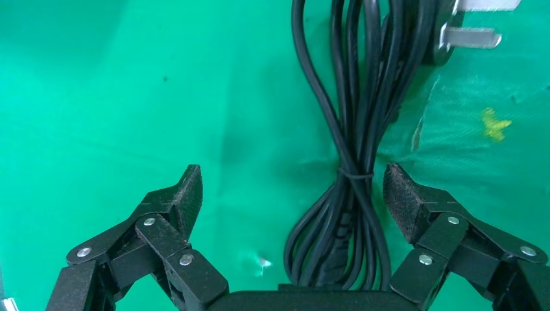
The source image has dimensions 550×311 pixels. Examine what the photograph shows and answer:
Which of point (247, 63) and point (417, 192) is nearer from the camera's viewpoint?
point (417, 192)

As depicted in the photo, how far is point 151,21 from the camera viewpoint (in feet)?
0.599

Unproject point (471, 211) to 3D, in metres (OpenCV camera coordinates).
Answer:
(0.108, 0.030, 0.152)

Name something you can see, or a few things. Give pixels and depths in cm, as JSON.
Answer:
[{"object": "coil", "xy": [353, 194], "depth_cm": 15.6}]

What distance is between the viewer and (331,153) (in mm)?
170

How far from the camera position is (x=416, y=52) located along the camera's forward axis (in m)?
0.122

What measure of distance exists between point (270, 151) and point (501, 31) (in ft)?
0.420

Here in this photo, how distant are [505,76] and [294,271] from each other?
0.155 m

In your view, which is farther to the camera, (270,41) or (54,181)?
(54,181)

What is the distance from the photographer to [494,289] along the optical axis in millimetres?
96

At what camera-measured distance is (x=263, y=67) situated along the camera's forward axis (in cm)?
16.8

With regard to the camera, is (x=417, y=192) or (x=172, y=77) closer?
(x=417, y=192)

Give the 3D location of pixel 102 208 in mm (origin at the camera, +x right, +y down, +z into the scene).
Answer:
(-139, 45, 232)

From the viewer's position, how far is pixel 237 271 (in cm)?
20.6

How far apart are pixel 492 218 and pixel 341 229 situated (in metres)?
0.078

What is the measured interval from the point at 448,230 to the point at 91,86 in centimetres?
23.8

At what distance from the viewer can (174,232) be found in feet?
0.321

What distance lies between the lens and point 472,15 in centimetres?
13.2
